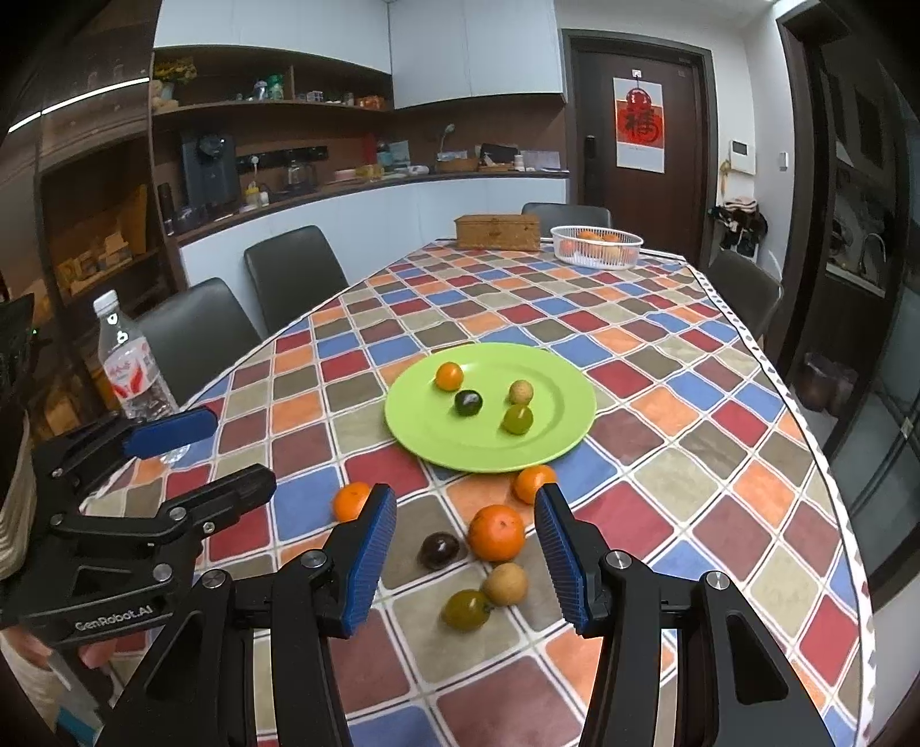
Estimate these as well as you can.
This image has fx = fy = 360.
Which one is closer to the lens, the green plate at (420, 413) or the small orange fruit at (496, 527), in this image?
The green plate at (420, 413) and the small orange fruit at (496, 527) differ in depth, and the closer of them is the small orange fruit.
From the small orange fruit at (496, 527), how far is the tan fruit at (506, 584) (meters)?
The distance of the small orange fruit at (496, 527) from the tan fruit at (506, 584) is about 0.040 m.
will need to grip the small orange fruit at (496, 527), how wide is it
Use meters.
The width across the small orange fruit at (496, 527) works out to 0.038 m.
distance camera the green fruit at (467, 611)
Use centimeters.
From the viewpoint of this photo, the green fruit at (467, 611) is 18.5 cm away.
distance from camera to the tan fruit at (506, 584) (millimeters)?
The camera is separated from the tan fruit at (506, 584) by 198 mm.
